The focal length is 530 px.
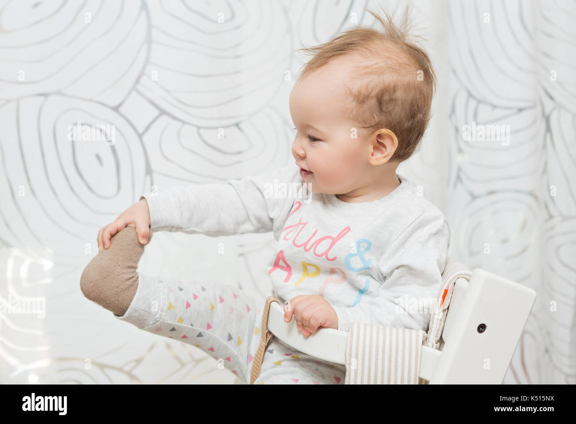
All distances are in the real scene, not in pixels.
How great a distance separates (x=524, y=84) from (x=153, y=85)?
744 mm

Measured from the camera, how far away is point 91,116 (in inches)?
42.5

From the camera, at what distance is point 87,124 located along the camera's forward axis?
108 cm

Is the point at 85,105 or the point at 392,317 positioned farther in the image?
the point at 85,105

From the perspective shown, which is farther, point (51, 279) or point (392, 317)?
point (51, 279)

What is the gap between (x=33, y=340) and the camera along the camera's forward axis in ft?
3.61

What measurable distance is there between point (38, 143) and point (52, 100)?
90mm

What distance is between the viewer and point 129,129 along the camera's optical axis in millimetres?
1090

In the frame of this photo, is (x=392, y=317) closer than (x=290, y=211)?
Yes

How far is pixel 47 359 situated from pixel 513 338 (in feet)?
3.09

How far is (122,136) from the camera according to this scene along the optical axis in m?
1.09

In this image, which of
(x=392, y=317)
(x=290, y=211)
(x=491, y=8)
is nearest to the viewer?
(x=392, y=317)

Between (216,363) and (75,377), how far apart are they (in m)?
0.29

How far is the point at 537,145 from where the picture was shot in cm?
106

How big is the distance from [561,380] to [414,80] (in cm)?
75

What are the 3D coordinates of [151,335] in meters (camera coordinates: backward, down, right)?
(-1.16, 0.27, -0.30)

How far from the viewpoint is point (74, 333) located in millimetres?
1118

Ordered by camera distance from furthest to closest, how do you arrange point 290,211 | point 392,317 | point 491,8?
point 491,8, point 290,211, point 392,317

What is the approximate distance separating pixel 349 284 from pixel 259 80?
1.79 ft

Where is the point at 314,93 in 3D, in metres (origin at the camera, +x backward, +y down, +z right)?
(-0.70, -0.16, 0.03)

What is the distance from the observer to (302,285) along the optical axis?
2.43ft

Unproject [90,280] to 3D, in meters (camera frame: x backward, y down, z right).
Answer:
(-0.64, 0.08, -0.24)

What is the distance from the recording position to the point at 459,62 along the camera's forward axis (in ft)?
3.51
